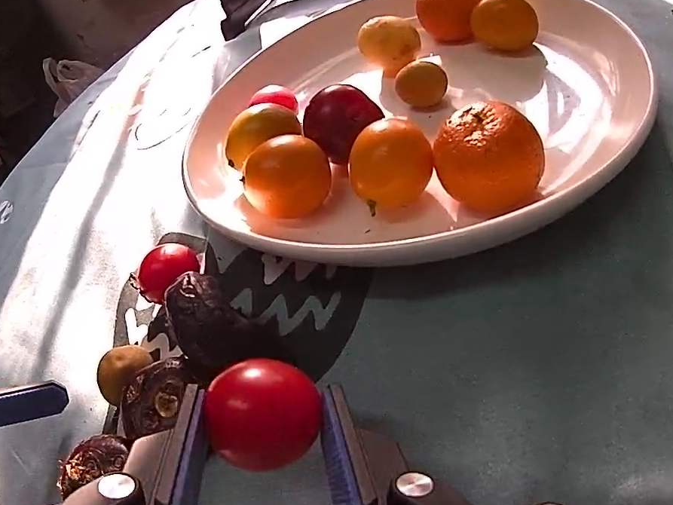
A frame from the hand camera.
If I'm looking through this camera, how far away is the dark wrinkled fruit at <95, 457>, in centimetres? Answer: roughly 16.7 centimetres
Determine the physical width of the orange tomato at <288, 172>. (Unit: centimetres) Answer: roughly 3.8 centimetres
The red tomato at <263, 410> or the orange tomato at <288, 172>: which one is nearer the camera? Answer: the red tomato
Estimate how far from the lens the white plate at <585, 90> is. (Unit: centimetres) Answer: roughly 17.9 centimetres
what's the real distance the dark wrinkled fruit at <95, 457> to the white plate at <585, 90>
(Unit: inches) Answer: roughly 11.1 inches
